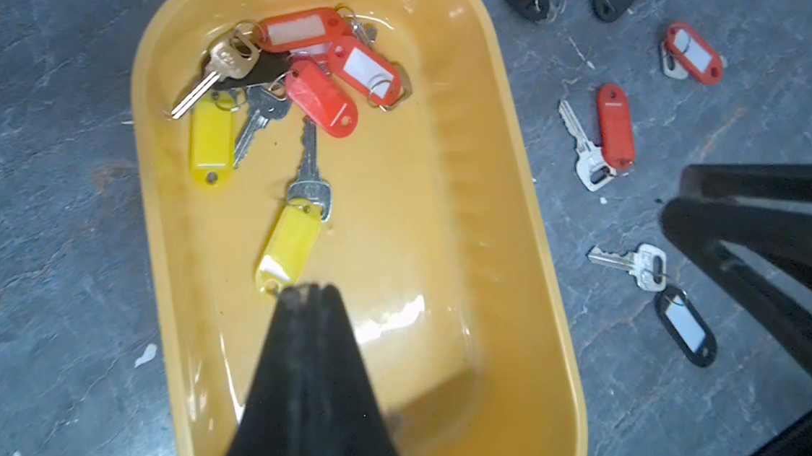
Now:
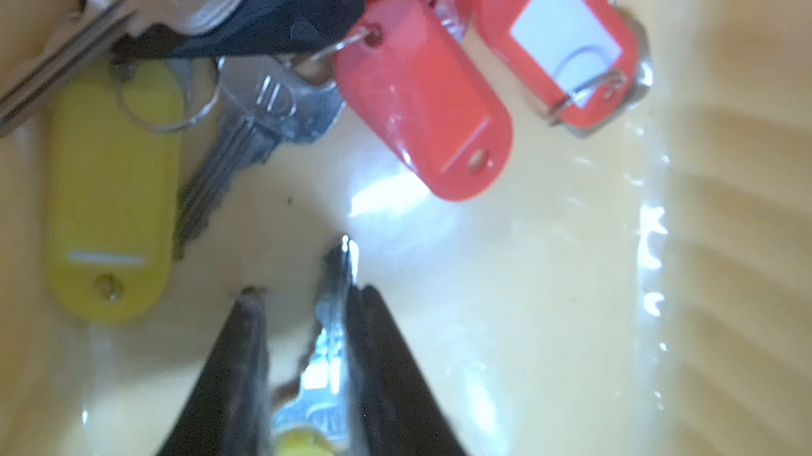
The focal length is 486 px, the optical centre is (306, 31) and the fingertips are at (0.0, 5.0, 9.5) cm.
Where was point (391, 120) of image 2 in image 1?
[306, 104]
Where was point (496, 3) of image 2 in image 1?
[335, 60]
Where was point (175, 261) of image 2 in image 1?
[234, 169]
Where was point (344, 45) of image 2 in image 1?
[284, 76]
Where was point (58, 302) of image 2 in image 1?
[194, 186]
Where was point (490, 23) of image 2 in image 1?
[335, 67]
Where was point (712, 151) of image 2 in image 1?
[439, 110]
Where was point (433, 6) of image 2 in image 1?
[316, 63]
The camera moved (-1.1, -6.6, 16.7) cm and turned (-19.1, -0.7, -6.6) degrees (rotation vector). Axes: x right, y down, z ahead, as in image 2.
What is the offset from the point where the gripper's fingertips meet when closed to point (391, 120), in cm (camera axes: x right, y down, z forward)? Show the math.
In image 1: (306, 104)
Lens distortion: small
With the camera's turn undone = (306, 104) rotated by (19.1, 0.7, 6.6) degrees = (313, -59)
Disparity in y = -59 - 120 = -179 px
Pixels from centre = -59 - 31 = -90 px
Depth = (focal length * move down - pixels from centre * move ahead) / disparity = (486 * (-6.6) - (-90) * 16.7) / (-179) = (-3207.6 - (-1503)) / (-179) = -1704.6 / (-179) = 9.5 cm
Right of the camera ≈ 1.7 cm
Down from the camera ≈ 1.6 cm
From the fingertips = (right, down, depth) - fingertips = (1.7, 1.6, 9.5) - (0.0, 5.0, 9.5) = (1.7, -3.4, 0.0) cm
Between the fingers? no
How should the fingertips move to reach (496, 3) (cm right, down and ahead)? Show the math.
In image 1: (335, 60)
Lens distortion: small
With the camera's turn undone = (335, 60) rotated by (19.1, 0.7, 6.6) degrees = (348, -101)
Disparity in x = 348 - 496 = -148 px
Pixels from centre = 348 - 306 = 42 px
Depth = (focal length * move right - pixels from centre * move ahead) / disparity = (486 * (-1.1) - 42 * 16.7) / (-148) = (-534.6 - 701.4) / (-148) = -1236 / (-148) = 8.4 cm
Right of the camera = (x - centre x) * depth / focal length = (496 - 306) * 8.4 / 486 = 3.3 cm
Down from the camera = (y - centre y) * depth / focal length = (3 - 31) * 8.4 / 486 = -0.5 cm
From the fingertips = (right, down, depth) - fingertips = (3.3, -0.5, 8.4) - (0.0, 5.0, 9.5) = (3.3, -5.5, -1.1) cm
Between the fingers? no
